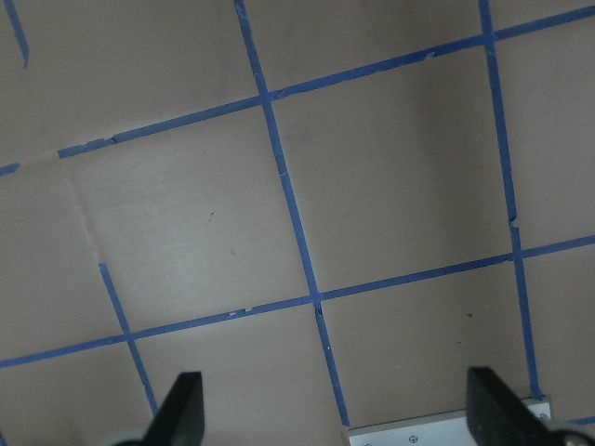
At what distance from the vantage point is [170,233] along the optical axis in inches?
20.34

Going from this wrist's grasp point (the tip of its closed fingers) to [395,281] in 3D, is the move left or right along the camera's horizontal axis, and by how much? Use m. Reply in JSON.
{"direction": "right", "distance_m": 0.102}

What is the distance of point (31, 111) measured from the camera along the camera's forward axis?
49.0cm

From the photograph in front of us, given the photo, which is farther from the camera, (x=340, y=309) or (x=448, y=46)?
(x=340, y=309)

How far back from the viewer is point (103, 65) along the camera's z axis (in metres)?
0.472

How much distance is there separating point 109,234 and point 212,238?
0.126 m

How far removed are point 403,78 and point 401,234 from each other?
0.172 metres

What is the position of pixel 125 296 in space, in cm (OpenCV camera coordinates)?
(-21.8, 9.2, 54.1)

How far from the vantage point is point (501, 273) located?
19.82 inches

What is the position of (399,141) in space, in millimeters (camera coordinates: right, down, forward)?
(109, -89, 473)

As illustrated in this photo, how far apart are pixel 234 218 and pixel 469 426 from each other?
1.289 ft

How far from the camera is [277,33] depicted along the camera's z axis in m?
0.452

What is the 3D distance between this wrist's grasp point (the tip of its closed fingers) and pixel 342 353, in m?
0.399

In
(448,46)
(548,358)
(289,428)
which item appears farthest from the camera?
(289,428)

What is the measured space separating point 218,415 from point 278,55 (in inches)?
18.10

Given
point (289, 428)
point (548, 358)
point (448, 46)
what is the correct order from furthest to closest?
point (289, 428) > point (548, 358) > point (448, 46)

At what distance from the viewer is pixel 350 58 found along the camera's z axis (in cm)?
45.4

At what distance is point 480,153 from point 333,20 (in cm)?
21.1

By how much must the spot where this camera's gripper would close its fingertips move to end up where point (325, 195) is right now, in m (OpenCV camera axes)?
(0.018, -0.089, 0.333)

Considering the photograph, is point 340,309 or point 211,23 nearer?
point 211,23

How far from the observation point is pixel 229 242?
0.515 metres

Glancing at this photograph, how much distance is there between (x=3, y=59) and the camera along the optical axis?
1.564ft

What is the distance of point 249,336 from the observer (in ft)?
1.788

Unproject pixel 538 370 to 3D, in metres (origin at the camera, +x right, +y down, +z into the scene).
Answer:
(0.295, 0.182, 0.532)

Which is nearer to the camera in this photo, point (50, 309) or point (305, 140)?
point (305, 140)

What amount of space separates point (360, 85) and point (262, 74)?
105 millimetres

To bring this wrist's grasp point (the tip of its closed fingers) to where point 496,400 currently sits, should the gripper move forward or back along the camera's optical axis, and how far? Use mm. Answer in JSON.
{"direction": "back", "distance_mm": 38}
